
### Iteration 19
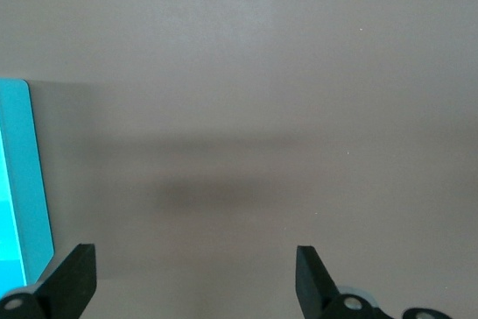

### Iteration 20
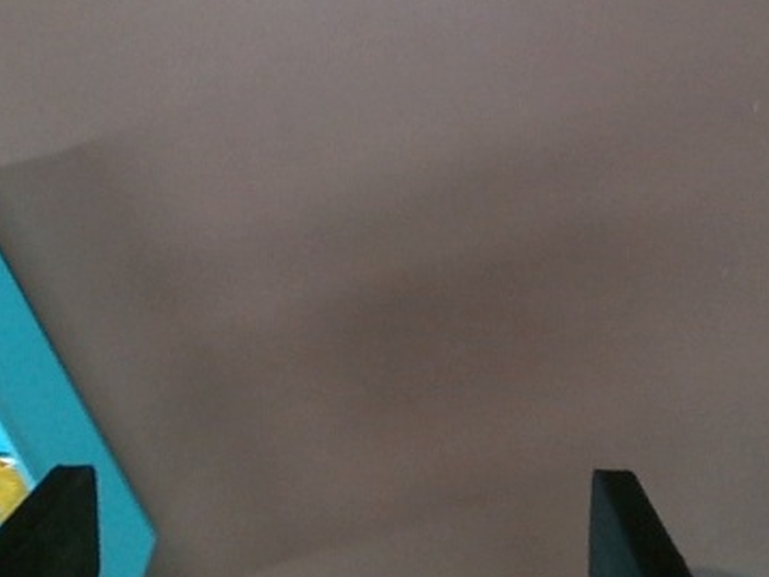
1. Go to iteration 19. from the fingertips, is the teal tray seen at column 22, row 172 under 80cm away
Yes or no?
yes
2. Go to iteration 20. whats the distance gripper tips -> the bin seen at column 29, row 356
roughly 44.8cm
